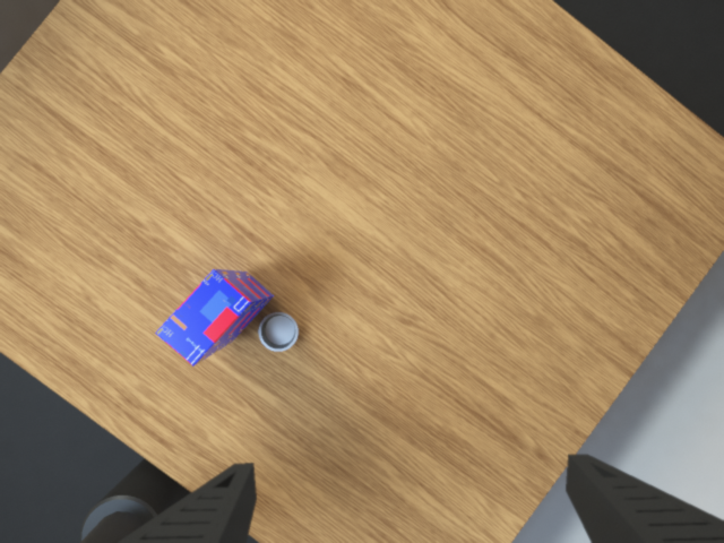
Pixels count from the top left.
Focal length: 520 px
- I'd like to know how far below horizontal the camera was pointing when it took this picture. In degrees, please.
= 87
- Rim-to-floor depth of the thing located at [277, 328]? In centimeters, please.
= 1.8
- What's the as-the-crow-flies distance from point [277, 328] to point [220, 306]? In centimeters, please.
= 17.3
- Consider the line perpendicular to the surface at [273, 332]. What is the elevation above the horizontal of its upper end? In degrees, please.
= 89
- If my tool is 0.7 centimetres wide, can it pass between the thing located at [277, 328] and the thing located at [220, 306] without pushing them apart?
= yes
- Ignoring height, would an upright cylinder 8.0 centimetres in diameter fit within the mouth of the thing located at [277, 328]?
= no
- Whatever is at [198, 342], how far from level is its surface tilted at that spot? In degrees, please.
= 0
